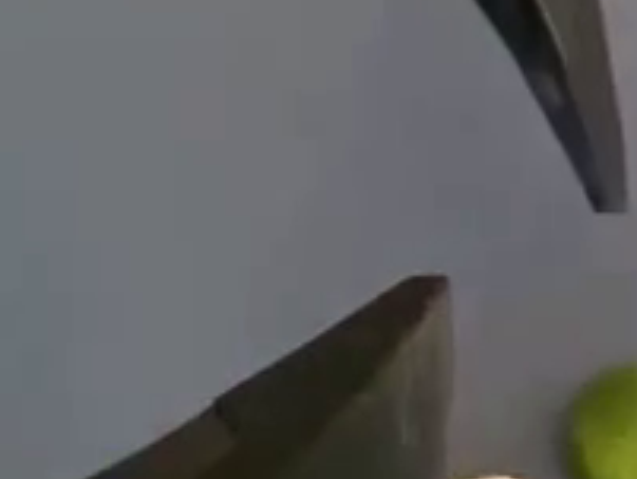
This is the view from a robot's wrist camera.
<question>What's the depth of the spot at column 492, row 172 in this frame?</question>
<answer>about 14.7 inches</answer>
<question>The spot at column 61, row 391 is it farther from camera than the spot at column 270, row 391?</question>
<answer>yes</answer>
<question>20 inches: is the spot at column 622, row 264 farther than that from the camera?</question>
<answer>no</answer>
<question>which one closer to camera, the spot at column 255, row 467 or the spot at column 163, row 195?</question>
<answer>the spot at column 255, row 467</answer>
<question>From where this photo was taken, how far away is the spot at column 49, row 474?</question>
<answer>about 13.4 inches</answer>
<question>what is distance between the spot at column 622, row 264 and the spot at column 270, row 391</question>
<answer>about 11.4 inches</answer>
<question>What's the 3D distance the spot at column 61, row 391 to the spot at column 492, row 172?</question>
<answer>about 6.2 inches</answer>
<question>What's the length of the vector from the spot at column 163, row 195 to the spot at column 49, row 474?</question>
<answer>about 3.9 inches</answer>
